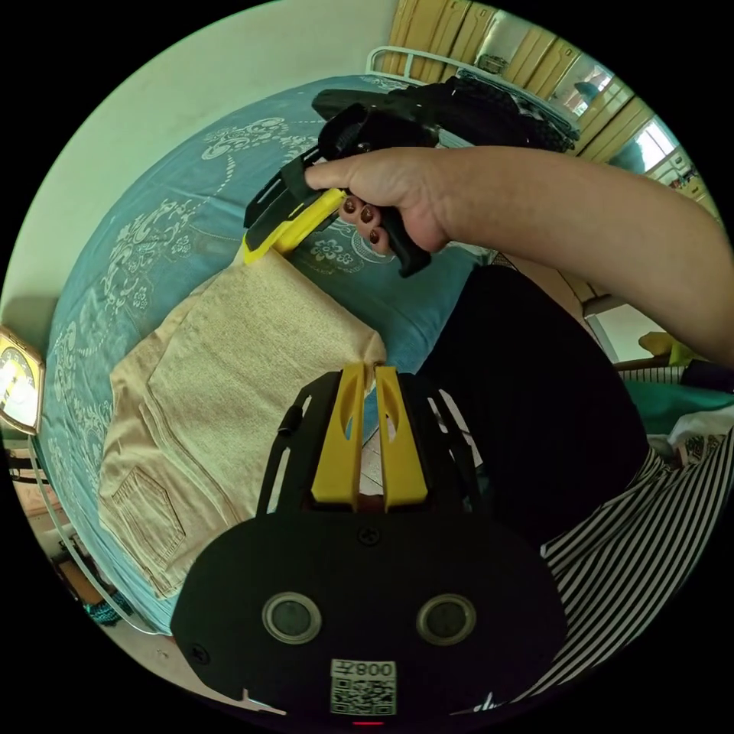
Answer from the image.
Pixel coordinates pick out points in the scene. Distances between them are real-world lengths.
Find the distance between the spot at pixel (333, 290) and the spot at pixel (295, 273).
The distance is about 91 mm.
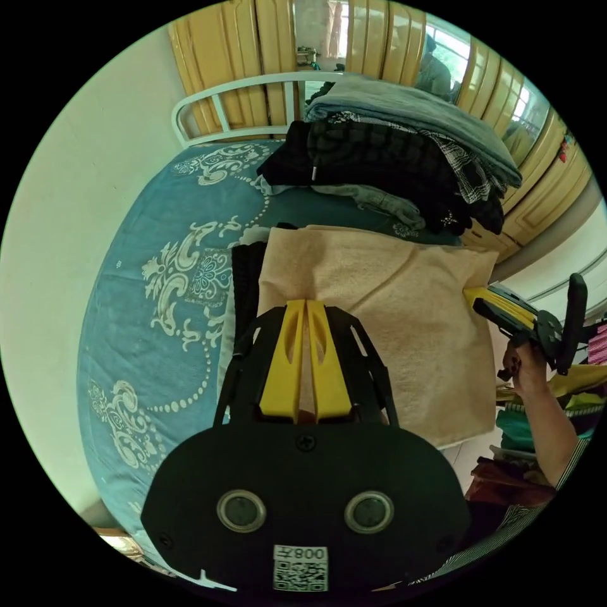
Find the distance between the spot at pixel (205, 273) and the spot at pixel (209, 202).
The distance is about 228 mm.
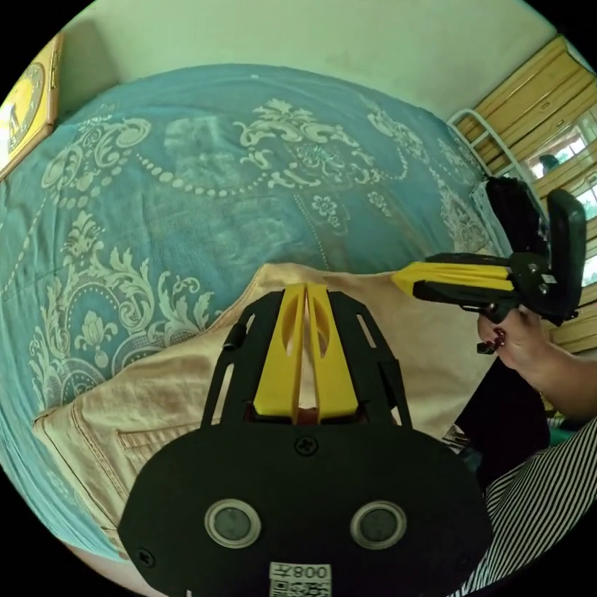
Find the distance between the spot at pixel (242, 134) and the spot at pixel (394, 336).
The distance is about 575 mm.
